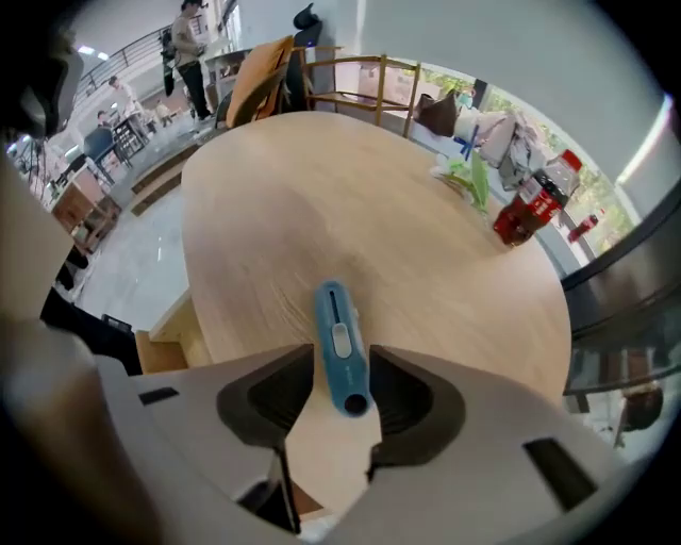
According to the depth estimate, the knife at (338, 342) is 11.8 centimeters from the camera.
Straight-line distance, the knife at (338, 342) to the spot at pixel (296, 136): 43.0 centimeters.
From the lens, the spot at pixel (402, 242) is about 17.2 centimeters away.
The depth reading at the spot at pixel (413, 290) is 14.7 centimeters.
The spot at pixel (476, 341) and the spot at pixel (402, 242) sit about 13.1 centimeters from each other.
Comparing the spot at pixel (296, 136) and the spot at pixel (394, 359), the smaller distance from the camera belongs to the spot at pixel (394, 359).
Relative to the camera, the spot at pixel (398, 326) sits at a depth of 13.1 centimeters.
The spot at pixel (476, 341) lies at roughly 12.4 centimeters from the camera.
